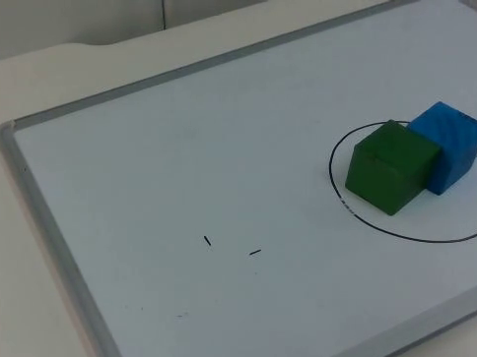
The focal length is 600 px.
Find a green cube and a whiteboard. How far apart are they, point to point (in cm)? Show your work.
Green cube: pixel (394, 159), depth: about 48.6 cm
Whiteboard: pixel (151, 171), depth: about 56.7 cm
Offset in the image plane: about 19.8 cm
Depth offset = 56.7 - 48.6 = 8.1 cm
Distance = sqrt(offset in the image plane^2 + depth offset^2) = sqrt(19.8^2 + 8.1^2) = 21.4 cm
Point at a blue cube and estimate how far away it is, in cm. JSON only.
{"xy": [457, 133], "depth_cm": 50.1}
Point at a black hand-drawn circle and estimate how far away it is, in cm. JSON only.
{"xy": [335, 187], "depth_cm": 54.0}
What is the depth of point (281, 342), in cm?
43.9
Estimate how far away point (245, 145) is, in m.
0.585
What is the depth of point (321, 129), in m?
0.595
